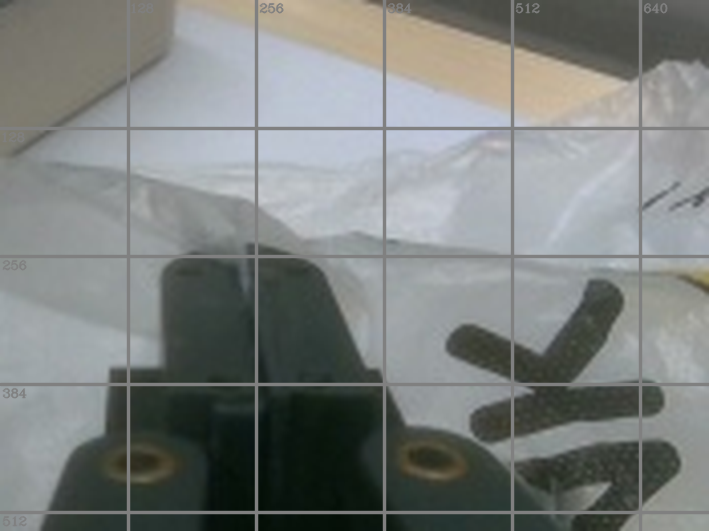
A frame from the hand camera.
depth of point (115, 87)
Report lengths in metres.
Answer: 0.403 m
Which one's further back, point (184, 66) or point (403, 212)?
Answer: Point (184, 66)
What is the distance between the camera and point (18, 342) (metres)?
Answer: 0.280 m
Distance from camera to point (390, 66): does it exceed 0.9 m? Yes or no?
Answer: No
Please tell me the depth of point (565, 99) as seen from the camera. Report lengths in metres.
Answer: 0.473 m
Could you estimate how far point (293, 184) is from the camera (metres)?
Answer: 0.349 m
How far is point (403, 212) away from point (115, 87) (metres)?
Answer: 0.159 m
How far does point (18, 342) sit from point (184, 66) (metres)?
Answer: 0.194 m
